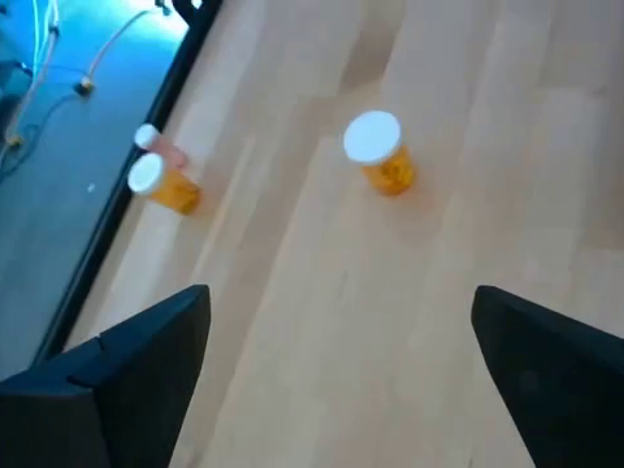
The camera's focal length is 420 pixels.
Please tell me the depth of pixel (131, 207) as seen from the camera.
~52.1 cm
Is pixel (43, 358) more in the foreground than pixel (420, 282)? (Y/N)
N
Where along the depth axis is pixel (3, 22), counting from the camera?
~323.7 cm
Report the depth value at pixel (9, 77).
~272.6 cm
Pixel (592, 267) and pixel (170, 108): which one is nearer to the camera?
pixel (592, 267)
